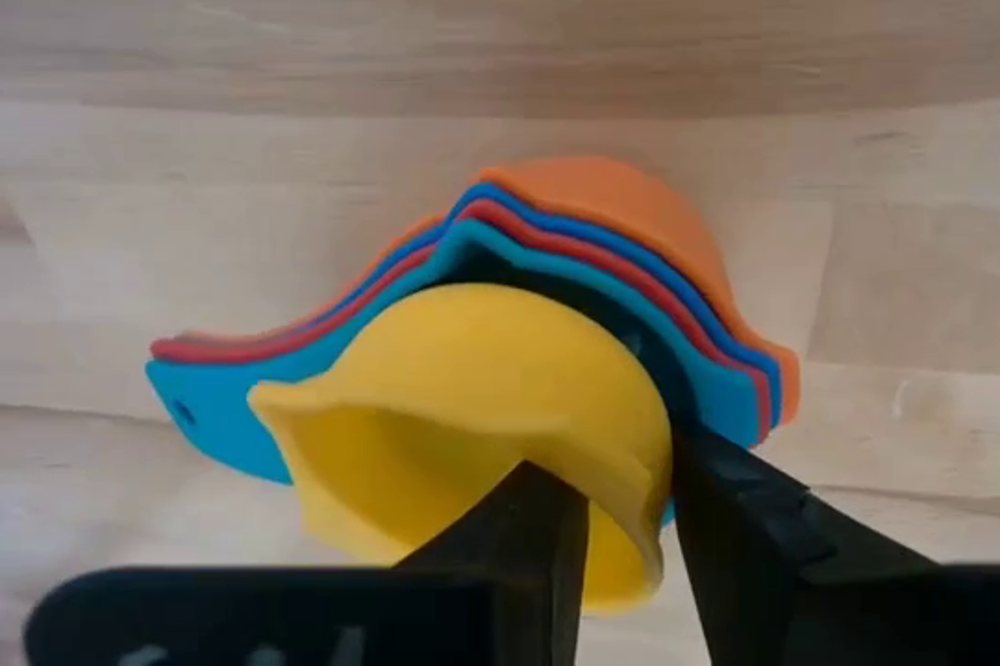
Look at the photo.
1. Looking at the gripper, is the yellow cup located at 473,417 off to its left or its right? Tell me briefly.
To reach the yellow cup located at 473,417, the hand has to go left.
